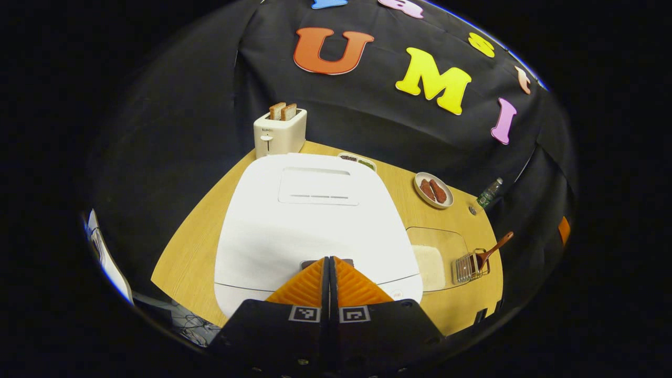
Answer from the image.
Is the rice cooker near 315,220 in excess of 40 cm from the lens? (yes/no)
no
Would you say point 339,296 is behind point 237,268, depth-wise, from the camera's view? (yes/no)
no
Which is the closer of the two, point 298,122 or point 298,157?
point 298,157
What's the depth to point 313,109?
~60.8 cm
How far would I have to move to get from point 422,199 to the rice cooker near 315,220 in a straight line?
~47.2 cm
